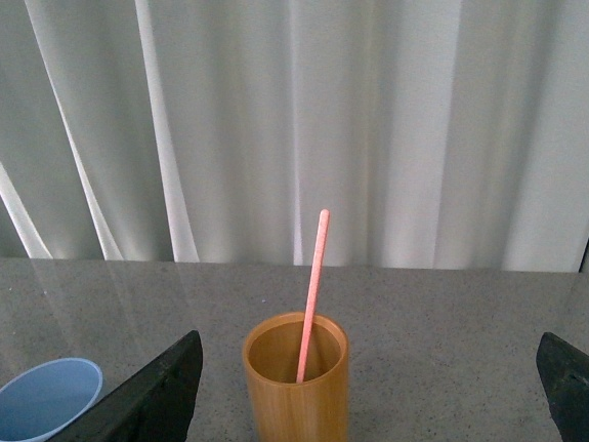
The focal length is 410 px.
Q1. To find the blue cup in a copy of this photo flipped top-to-bottom, should you look on the right or left?
[A] right
[B] left
A1. B

Q2. Would someone who claims the blue cup lies left of the image centre be mistaken?
[A] no
[B] yes
A2. A

